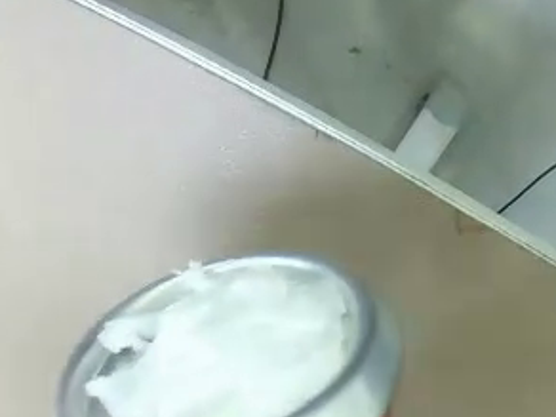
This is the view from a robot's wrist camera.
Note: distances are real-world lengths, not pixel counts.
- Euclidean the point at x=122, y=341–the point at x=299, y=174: 6.1 centimeters
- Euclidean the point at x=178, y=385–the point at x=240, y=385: 0.9 centimeters
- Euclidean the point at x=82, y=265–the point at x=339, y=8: 86.7 centimeters
